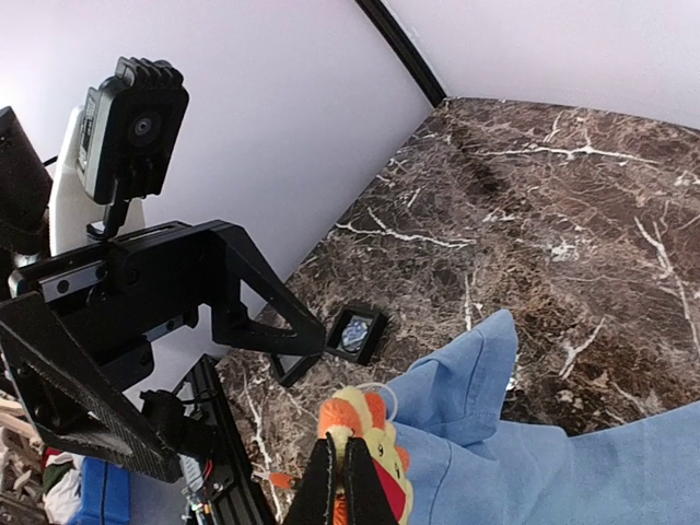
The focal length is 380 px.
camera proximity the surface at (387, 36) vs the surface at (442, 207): the surface at (442, 207)
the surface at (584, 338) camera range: 295 mm
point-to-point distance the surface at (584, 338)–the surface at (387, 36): 629 mm
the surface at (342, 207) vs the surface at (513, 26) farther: the surface at (342, 207)
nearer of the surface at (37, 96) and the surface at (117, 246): the surface at (117, 246)
